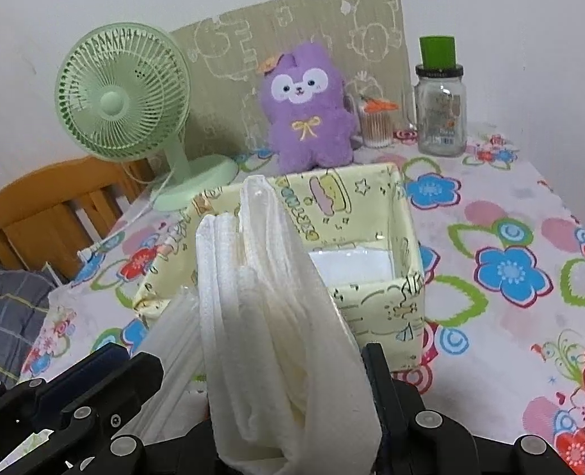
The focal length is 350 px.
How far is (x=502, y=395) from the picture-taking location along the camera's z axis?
0.642ft

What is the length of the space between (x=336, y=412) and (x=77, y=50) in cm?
52.8

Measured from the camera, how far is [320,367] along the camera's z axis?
0.222 feet

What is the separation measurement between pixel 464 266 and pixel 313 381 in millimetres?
289

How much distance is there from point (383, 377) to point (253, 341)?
43 millimetres

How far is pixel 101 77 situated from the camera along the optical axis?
0.384 metres

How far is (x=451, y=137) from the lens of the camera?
18.19 inches

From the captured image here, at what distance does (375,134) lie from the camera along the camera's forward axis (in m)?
0.552

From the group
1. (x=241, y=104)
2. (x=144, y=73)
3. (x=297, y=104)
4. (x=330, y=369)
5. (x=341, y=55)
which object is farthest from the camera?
(x=241, y=104)

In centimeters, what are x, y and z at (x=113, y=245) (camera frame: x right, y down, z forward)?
(-29.8, 0.8, 52.0)

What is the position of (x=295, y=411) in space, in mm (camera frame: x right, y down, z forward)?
(0, 35, 64)

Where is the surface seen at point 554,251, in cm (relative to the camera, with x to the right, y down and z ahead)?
(27.3, 0.9, 28.6)

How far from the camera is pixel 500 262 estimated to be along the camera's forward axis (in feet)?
0.972

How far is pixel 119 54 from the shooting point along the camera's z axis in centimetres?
37.3

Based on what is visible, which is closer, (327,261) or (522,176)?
(327,261)

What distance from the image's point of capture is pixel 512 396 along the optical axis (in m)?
0.191

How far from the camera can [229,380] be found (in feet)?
0.221

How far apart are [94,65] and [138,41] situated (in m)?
0.072

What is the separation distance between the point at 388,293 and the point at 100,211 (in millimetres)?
805

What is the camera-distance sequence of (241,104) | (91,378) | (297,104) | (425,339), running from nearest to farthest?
(91,378) → (425,339) → (297,104) → (241,104)

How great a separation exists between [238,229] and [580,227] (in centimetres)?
41.0

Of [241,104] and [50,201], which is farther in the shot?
[50,201]

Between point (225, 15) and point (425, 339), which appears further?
point (225, 15)
